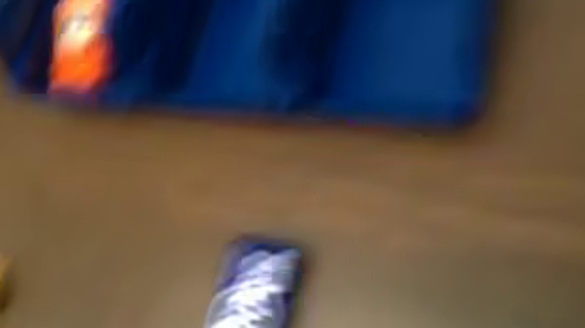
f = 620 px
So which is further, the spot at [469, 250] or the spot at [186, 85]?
spot at [186, 85]

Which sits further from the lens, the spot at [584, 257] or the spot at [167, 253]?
spot at [167, 253]

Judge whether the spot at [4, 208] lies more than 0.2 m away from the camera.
yes

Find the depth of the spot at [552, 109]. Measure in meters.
0.332

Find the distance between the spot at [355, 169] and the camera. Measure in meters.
0.355

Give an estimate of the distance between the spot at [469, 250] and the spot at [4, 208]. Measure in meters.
0.320

